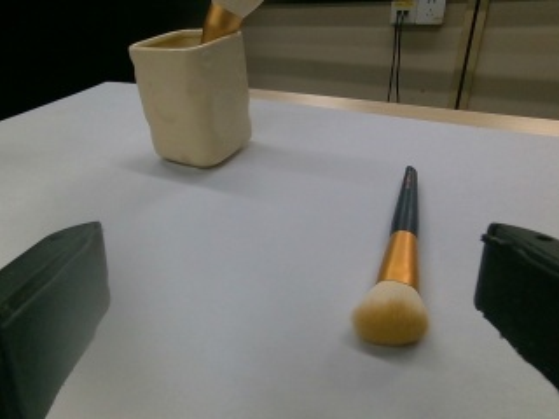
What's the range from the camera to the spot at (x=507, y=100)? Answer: 131.4 cm.
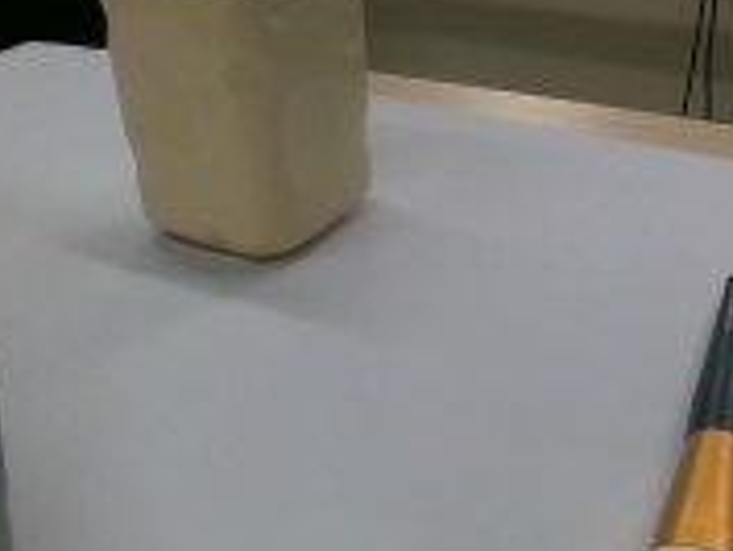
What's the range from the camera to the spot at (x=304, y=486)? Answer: 24.9 cm.
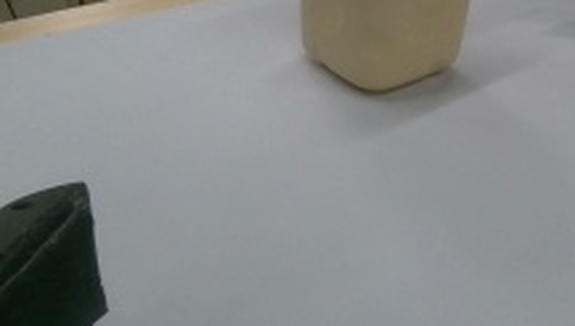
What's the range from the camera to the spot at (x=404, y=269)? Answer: 22.8 cm.
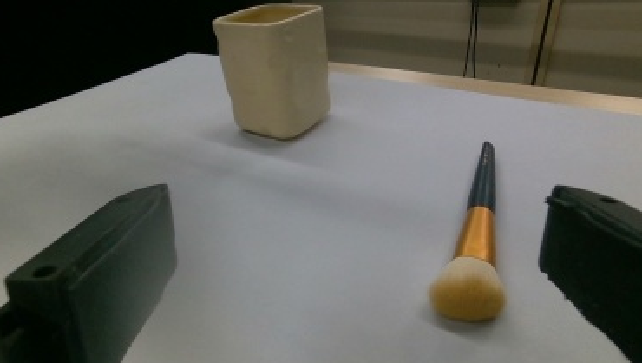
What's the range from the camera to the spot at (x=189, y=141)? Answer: 37.8 cm.
